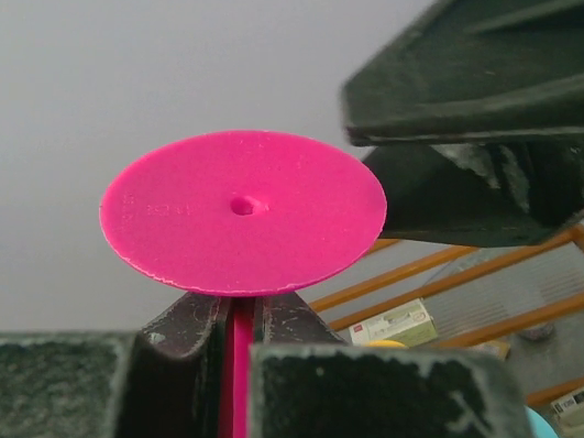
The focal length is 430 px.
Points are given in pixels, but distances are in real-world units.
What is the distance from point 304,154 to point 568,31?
0.069 m

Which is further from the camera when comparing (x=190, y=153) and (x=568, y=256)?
(x=568, y=256)

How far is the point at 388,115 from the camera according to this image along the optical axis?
3.32 inches

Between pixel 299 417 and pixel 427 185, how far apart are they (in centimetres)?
12.2

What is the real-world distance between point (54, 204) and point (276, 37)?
44.1cm

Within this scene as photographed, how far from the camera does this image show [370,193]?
0.374 feet

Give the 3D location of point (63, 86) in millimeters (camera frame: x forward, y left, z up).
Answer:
(597, 330, 191)

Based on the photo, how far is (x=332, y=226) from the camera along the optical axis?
103mm

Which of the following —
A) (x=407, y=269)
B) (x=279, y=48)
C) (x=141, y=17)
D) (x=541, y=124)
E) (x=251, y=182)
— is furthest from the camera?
(x=279, y=48)

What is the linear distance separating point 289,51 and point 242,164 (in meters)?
0.664

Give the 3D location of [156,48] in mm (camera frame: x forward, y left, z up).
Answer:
(642, 207, 260)

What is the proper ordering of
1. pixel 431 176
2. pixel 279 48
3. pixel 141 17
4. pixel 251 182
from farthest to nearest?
pixel 279 48 → pixel 141 17 → pixel 431 176 → pixel 251 182

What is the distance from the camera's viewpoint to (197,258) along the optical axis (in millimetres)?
92

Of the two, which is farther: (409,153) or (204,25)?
(204,25)

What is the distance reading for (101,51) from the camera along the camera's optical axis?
0.610 m

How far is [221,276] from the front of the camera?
3.50 inches

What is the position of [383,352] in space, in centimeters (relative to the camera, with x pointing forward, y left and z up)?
(3.3, -0.7, -1.0)

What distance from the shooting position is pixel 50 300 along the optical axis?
627mm

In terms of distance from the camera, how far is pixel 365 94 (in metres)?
0.086

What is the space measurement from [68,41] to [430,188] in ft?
2.056

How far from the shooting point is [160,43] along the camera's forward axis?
643 mm

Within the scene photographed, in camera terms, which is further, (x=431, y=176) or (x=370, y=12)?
(x=370, y=12)

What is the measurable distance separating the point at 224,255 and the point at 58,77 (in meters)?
0.629
